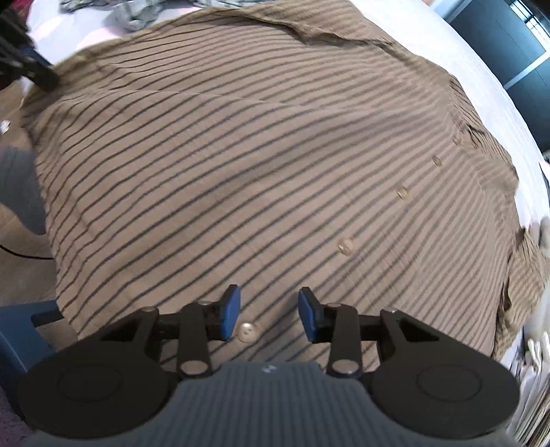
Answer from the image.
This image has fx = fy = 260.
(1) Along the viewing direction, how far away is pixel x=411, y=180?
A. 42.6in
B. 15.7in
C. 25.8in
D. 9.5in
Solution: D
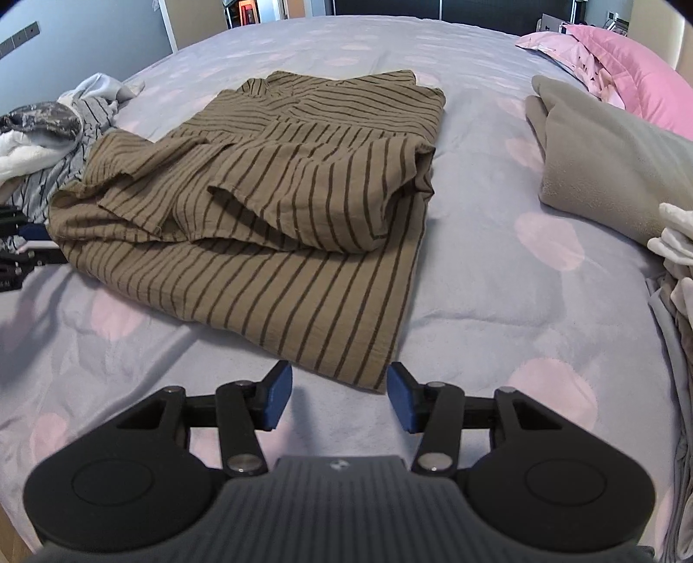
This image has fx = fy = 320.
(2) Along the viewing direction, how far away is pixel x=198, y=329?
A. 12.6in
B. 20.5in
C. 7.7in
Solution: C
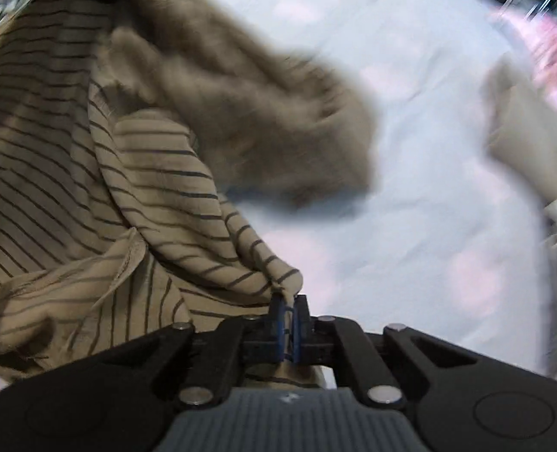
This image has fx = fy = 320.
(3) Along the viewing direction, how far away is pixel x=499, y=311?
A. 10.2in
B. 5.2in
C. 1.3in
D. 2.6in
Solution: A
